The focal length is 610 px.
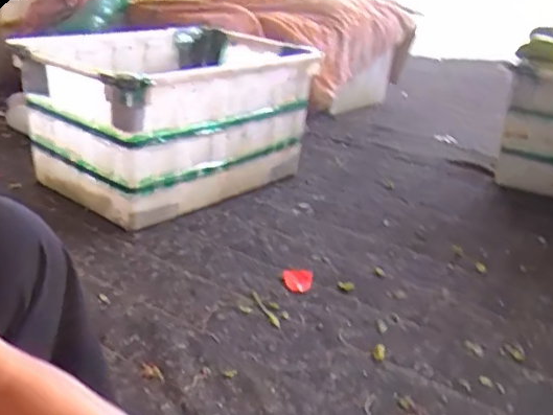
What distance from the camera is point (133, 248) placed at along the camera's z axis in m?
1.31

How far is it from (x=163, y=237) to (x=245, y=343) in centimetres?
41.1

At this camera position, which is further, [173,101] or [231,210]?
[231,210]

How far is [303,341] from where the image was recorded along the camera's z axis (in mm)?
1067

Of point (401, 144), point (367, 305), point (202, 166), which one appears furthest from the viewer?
point (401, 144)

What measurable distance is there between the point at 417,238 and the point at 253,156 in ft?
1.52

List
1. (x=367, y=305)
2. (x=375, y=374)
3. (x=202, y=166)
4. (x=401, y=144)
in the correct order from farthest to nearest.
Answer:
(x=401, y=144) → (x=202, y=166) → (x=367, y=305) → (x=375, y=374)

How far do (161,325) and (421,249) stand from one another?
66.8 cm

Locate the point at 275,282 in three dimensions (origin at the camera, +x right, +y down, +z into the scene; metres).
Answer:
(-0.002, 0.154, 1.239)

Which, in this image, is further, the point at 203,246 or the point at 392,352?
the point at 203,246

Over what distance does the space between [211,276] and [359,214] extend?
0.53m

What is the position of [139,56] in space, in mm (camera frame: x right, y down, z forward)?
(-398, -438, 1767)

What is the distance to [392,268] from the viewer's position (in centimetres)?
136.9

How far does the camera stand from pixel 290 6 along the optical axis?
2.63m

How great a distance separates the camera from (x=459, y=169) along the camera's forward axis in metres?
2.04

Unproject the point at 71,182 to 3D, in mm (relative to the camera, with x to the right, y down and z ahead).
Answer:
(-499, -61, 1477)

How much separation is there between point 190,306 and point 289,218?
45.1 centimetres

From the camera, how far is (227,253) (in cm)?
133.2

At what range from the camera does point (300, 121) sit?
1.68m

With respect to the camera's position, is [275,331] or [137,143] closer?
[275,331]

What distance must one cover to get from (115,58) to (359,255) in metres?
0.92

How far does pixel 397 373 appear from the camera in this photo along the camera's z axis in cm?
100.5

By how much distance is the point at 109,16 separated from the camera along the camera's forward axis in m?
2.32
